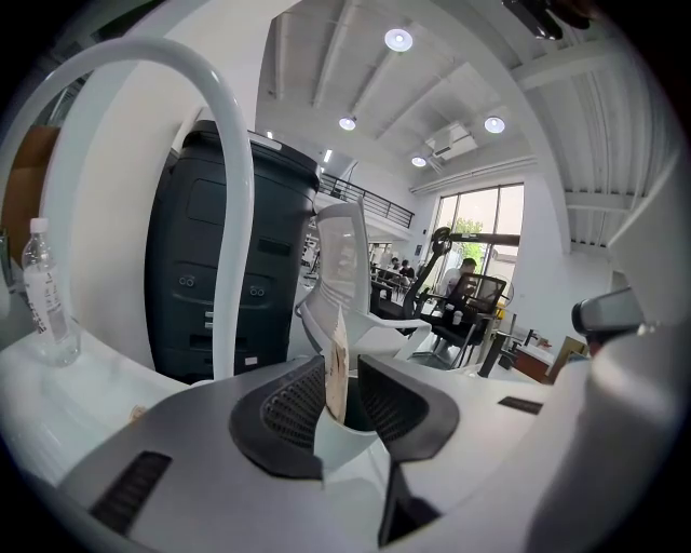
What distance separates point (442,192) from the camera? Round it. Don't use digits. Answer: Five hundred six centimetres
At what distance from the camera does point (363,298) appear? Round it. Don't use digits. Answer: Forty-eight centimetres
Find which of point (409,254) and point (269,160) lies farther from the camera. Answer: Point (409,254)
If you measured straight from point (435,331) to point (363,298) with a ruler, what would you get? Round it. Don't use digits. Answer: One hundred six centimetres
